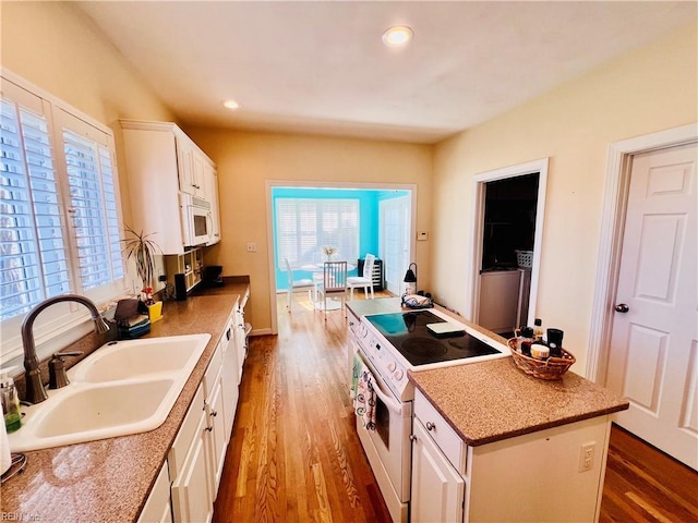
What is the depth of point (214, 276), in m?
3.39
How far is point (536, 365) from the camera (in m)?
1.16
